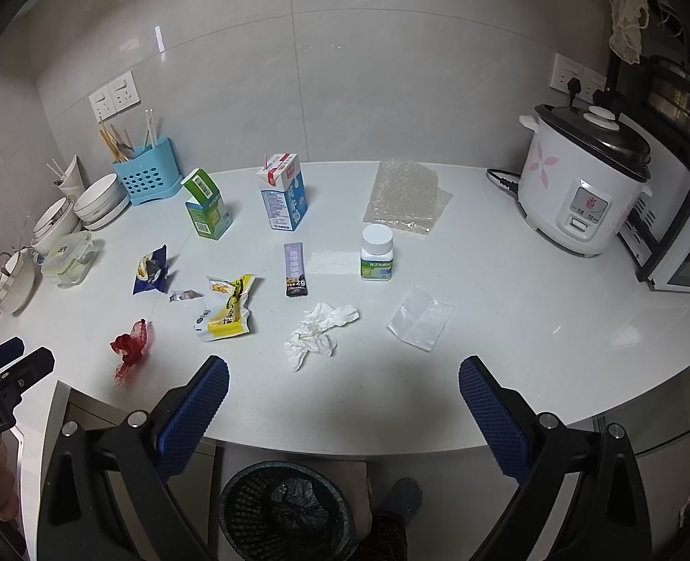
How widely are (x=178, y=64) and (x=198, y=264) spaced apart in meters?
0.43

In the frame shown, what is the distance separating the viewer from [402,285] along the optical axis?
36.6 centimetres

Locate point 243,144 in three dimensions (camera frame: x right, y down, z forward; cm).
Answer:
(-22.4, -30.0, 54.6)

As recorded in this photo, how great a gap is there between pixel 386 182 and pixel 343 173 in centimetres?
10.6

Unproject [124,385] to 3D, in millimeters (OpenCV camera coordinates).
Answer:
(-301, 143, 281)

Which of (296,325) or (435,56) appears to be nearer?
(296,325)

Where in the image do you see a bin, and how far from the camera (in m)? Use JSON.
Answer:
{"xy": [289, 510], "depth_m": 0.601}

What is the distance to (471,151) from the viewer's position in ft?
1.74

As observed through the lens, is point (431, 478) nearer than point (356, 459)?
No

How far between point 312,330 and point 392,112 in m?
0.44

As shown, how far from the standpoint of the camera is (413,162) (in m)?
0.52

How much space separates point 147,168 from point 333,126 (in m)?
0.43

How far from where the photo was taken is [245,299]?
349 mm

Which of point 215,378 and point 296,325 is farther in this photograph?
point 296,325

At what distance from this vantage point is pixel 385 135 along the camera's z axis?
52.6 cm

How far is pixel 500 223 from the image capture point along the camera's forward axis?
0.44m

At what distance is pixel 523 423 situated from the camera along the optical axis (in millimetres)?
62

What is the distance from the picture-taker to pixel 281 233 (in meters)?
0.44
